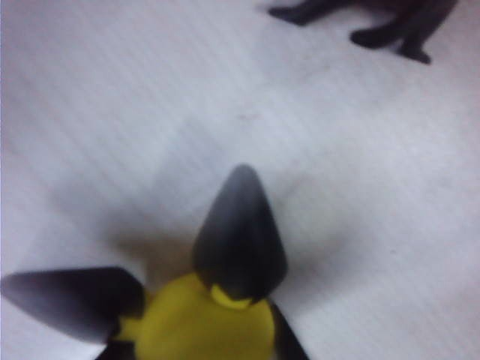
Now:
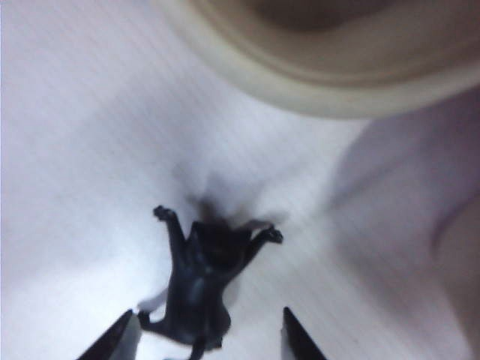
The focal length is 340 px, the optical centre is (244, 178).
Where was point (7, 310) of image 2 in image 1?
[48, 44]
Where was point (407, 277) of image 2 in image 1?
out of view
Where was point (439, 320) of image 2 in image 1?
out of view
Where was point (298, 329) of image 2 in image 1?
on the gripper
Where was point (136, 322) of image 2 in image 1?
on the gripper
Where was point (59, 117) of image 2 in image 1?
out of view
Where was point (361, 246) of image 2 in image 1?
out of view
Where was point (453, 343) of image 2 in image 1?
out of view
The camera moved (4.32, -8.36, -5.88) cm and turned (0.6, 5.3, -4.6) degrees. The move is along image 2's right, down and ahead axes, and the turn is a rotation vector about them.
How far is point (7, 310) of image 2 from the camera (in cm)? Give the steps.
Match in image 1: (48, 44)
Lens distortion: small
Without the rotation = (48, 44) rotated by (-0.6, -5.3, 4.6) degrees = (17, 23)
Disparity in y = 23 - 310 = -287 px
Pixels from centre = 23 - 178 = -155 px
Depth = (focal length * move down - pixels from centre * move ahead) / disparity = (340 * (-8.36) - (-155) * (-5.88)) / (-287) = (-2842.4 - 911.4) / (-287) = -3753.8 / (-287) = 13.1 cm
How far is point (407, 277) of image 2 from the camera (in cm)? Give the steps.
Match in image 1: out of view, so can't triangulate
Estimated depth: about 13.5 cm
